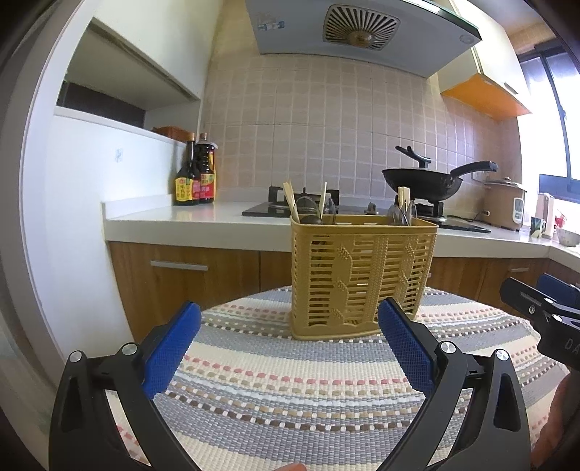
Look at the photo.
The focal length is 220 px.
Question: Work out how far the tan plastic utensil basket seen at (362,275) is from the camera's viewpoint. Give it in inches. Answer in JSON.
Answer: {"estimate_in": 9.4}

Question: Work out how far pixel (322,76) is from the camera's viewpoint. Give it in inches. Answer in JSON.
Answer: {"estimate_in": 33.1}

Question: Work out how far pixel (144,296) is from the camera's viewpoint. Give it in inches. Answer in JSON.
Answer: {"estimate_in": 18.0}

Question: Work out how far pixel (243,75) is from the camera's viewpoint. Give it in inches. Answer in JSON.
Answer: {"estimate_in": 33.3}

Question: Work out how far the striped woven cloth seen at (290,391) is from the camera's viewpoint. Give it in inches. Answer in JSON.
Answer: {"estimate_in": 7.1}

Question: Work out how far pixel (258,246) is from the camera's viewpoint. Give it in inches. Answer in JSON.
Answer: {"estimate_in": 15.9}

